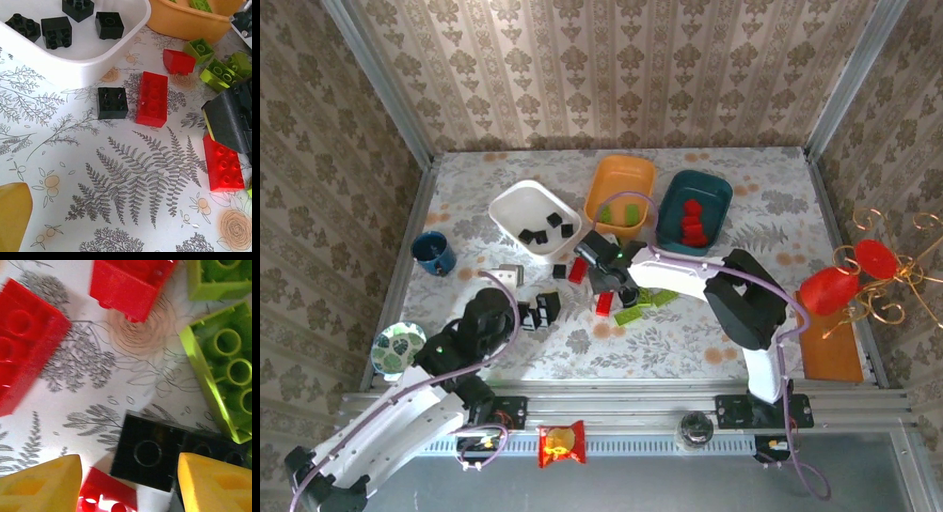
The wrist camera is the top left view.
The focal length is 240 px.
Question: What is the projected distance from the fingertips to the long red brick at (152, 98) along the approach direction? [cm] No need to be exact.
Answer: Still 19 cm.

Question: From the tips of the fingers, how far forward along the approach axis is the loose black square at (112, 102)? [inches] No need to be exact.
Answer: Roughly 7 in.

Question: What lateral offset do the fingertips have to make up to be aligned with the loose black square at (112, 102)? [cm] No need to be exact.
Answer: Close to 4 cm left.

